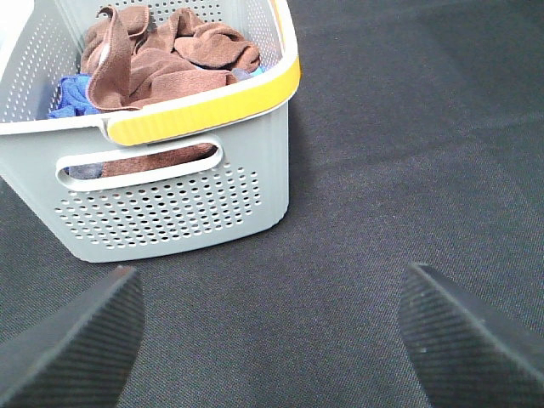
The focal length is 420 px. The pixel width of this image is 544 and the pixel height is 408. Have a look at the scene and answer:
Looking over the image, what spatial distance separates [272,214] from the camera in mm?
419

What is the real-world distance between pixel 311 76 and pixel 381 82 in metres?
0.098

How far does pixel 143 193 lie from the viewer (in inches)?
13.53

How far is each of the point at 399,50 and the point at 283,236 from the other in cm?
36.7

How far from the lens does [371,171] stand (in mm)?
480

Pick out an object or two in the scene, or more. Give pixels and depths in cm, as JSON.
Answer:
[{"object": "brown towel", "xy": [149, 71], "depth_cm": 48.4}, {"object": "blue cloth", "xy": [72, 94], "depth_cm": 48.4}, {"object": "grey basket", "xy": [179, 205], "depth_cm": 36.5}]

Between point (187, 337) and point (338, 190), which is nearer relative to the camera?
point (187, 337)

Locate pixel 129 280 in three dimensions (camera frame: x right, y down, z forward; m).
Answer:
(-0.036, 0.024, 0.107)

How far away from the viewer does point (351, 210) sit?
1.469 ft

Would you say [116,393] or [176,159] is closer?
[116,393]

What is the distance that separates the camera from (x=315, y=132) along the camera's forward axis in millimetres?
530

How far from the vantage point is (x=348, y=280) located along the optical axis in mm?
395

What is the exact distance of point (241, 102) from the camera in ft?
0.944

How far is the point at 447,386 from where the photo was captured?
3.74 inches

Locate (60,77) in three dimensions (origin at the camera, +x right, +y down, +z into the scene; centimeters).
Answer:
(-25.3, -13.0, 51.1)

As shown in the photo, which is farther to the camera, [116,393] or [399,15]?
[399,15]

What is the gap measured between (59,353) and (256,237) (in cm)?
36.0

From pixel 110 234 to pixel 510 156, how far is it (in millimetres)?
433
